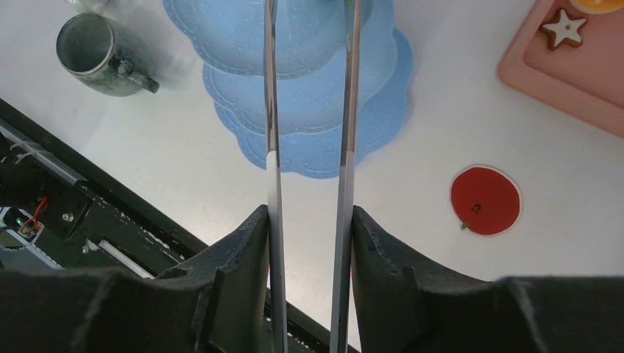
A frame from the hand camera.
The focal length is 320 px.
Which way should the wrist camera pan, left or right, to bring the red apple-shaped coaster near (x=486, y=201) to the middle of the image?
right
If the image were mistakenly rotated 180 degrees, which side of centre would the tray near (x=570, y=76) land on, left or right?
left
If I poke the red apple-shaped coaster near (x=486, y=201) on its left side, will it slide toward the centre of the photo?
no
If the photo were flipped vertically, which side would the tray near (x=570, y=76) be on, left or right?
right
